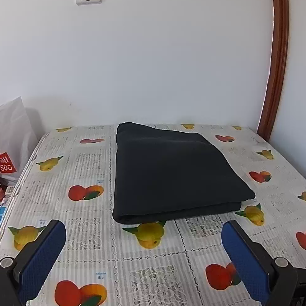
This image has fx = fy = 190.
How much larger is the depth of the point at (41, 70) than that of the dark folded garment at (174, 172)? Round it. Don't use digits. seventeen centimetres
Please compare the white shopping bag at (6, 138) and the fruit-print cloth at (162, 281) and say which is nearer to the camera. the fruit-print cloth
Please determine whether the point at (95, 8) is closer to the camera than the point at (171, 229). no
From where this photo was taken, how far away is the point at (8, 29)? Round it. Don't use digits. forty-three centimetres
